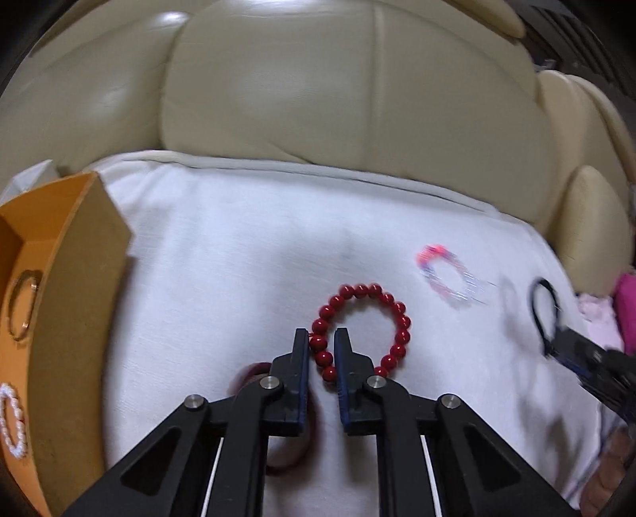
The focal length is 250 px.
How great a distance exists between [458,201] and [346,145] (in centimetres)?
15.7

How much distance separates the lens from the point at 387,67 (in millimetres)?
176

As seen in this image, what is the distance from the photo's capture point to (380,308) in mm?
150

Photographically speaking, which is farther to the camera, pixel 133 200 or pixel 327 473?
pixel 133 200

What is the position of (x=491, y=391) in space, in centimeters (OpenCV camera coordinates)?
(12.7, 8.6, 12.9)

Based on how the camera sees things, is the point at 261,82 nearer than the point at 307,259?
No

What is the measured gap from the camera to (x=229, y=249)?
157mm

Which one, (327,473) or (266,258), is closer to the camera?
(327,473)

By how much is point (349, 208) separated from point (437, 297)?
10.3 cm

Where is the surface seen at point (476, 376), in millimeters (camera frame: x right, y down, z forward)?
(111, 72, 134)

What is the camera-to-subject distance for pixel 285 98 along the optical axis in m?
0.192

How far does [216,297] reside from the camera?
13.6 cm

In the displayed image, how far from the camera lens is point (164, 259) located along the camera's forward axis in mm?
144

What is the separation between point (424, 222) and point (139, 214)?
25.9cm

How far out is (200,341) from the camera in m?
0.119

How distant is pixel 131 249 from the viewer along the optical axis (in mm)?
142

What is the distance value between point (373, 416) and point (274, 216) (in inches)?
6.08

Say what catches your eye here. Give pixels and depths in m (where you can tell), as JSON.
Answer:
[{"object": "orange box", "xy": [83, 286]}, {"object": "gold bangle", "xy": [24, 306]}, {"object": "dark red bangle", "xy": [286, 457]}, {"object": "white cloth", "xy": [238, 247], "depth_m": 0.159}, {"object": "red bead bracelet", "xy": [392, 313]}, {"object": "white pearl bracelet", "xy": [12, 426]}]
